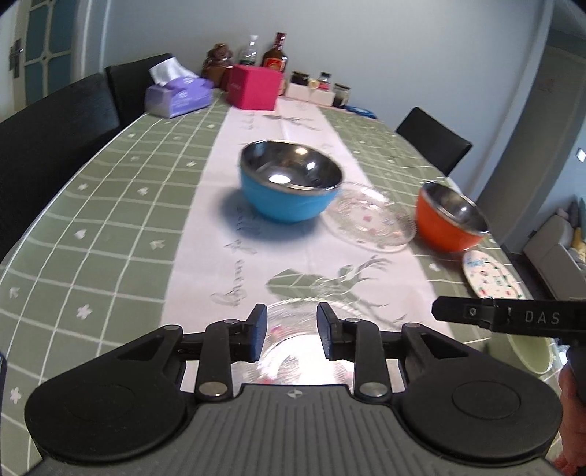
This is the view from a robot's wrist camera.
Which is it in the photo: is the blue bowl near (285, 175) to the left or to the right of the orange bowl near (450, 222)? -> left
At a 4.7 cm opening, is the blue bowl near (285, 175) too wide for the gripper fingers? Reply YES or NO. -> YES
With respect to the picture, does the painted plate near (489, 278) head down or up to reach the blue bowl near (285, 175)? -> up
